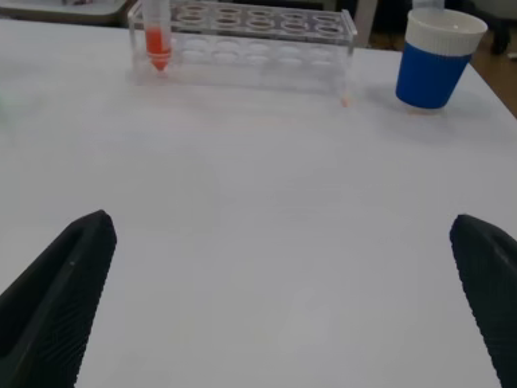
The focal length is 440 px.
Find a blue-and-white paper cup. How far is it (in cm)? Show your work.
Pixel: (446, 32)
Edge pixels: (403, 53), (466, 64)
Span in pixels = sqrt((466 - 403)**2 + (64 - 53)**2) = 64 px
Actual span ~ 6.4 cm
Depth = focal length * actual span / span in pixels = 440 * 6.4 / 64 = 44.0 cm
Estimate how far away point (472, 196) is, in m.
0.381
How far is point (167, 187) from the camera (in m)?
0.361
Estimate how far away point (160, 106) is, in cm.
45.7
